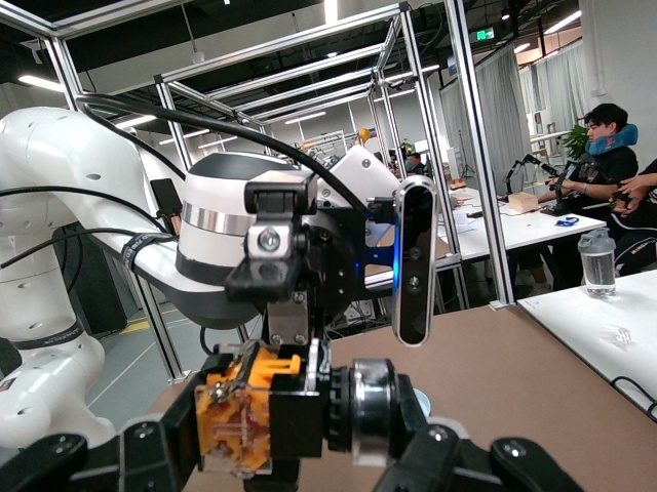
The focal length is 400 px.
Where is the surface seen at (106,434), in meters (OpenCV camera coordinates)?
(-0.395, 0.328, 0.692)

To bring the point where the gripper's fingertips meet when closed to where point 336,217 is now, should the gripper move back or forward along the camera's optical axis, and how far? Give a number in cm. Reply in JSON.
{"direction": "forward", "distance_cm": 4.3}

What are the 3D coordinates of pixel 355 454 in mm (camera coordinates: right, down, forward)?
(8, 67, 127)

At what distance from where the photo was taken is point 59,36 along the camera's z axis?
1158 millimetres

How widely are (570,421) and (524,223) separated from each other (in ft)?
5.629

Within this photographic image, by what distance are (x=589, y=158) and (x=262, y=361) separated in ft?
10.209

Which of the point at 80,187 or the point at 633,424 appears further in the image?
the point at 633,424

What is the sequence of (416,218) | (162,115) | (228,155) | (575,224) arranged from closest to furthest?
1. (416,218)
2. (162,115)
3. (228,155)
4. (575,224)

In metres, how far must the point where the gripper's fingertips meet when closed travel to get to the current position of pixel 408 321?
0.074

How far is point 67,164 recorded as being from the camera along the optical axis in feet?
1.441

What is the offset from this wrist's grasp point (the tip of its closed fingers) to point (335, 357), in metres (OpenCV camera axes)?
(0.024, 0.282, 1.076)

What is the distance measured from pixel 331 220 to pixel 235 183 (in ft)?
0.285

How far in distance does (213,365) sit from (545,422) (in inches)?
32.67

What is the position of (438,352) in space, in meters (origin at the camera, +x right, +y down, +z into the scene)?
(0.303, 0.294, 1.114)

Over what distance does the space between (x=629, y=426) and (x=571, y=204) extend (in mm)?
2100

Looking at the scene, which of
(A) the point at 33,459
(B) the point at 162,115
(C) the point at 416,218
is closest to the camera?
(A) the point at 33,459

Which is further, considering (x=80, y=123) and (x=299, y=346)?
(x=80, y=123)

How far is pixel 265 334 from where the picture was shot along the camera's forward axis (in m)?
0.152

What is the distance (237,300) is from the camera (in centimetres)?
12.7

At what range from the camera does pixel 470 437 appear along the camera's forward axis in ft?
2.537

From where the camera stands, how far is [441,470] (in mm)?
95

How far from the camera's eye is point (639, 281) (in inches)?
47.92

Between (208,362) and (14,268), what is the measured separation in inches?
23.04

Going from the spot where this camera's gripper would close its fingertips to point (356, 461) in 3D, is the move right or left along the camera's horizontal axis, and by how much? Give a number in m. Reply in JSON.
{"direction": "right", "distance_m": 0.019}

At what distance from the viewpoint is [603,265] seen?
114.9 centimetres

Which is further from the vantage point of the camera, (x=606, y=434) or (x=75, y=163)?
(x=606, y=434)

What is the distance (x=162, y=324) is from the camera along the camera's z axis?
1.419 metres
